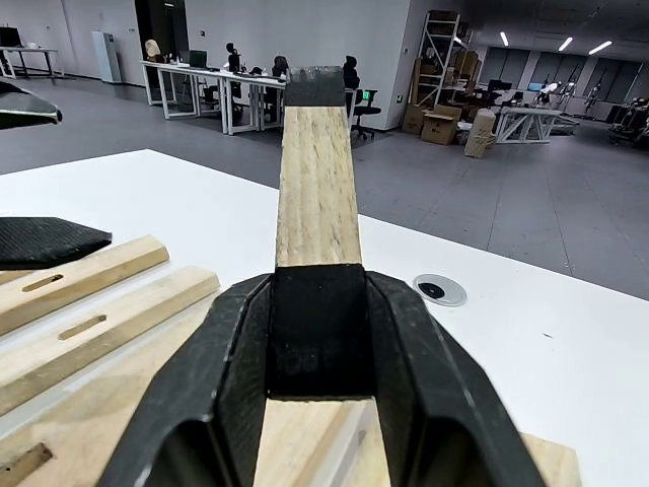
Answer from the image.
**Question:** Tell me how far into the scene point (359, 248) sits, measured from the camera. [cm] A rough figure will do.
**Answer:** 10 centimetres

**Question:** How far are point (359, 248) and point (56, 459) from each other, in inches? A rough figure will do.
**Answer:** 7 inches

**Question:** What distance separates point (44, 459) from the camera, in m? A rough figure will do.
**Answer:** 0.15 metres

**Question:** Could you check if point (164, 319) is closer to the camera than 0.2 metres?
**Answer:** No

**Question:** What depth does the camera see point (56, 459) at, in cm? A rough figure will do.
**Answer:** 15 centimetres

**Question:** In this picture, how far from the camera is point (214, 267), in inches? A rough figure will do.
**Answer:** 14 inches

